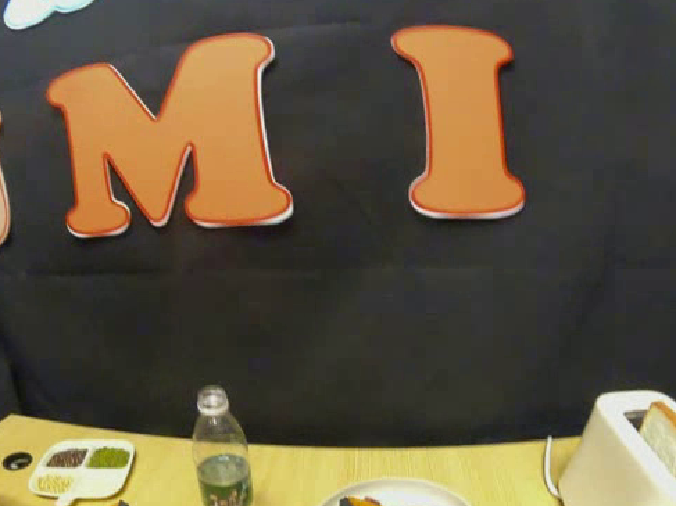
Camera distance of the surface at <580, 311> in mm? Use a full sentence. -> In this image, the depth of the surface at <580, 311> is roughly 581 mm.
What depth would a depth sensor at the camera report for the surface at <0, 38> in mm? Use a full sentence. -> In camera coordinates, the surface at <0, 38> has a depth of 515 mm.
In three-dimensional space, how far apart are the surface at <81, 293> and the surface at <580, 311> in mm? Use a full sentence. -> A string stretched from the surface at <81, 293> to the surface at <580, 311> would measure 768 mm.
Camera-to-surface at <149, 277> range in mm? Use a full sentence. -> The distance from the camera to the surface at <149, 277> is 608 mm.
Not the pixel distance, the real one: how far is the surface at <313, 477> from the surface at <149, 277> in mm? Use a full sentence. -> The distance separating the surface at <313, 477> and the surface at <149, 277> is roughly 403 mm.
What depth would a depth sensor at the camera report for the surface at <81, 293> in mm? Use a full sentence. -> From the viewpoint of this photo, the surface at <81, 293> is 620 mm away.
Can you tell how far the surface at <313, 477> is from the camera in mm? Use a full sentence. -> Relative to the camera, the surface at <313, 477> sits at a depth of 534 mm.
